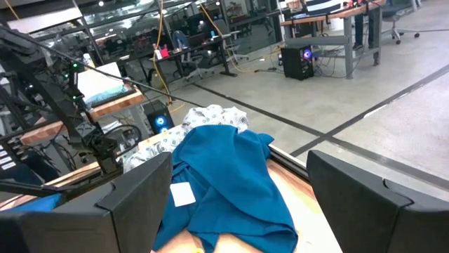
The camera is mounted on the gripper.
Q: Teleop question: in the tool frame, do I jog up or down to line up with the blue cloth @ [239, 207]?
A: Down.
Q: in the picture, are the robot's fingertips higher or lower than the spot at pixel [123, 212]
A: Higher.
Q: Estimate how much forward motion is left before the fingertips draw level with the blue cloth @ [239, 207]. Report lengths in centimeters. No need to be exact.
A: About 25 cm.
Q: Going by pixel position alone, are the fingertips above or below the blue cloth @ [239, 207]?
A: Above.
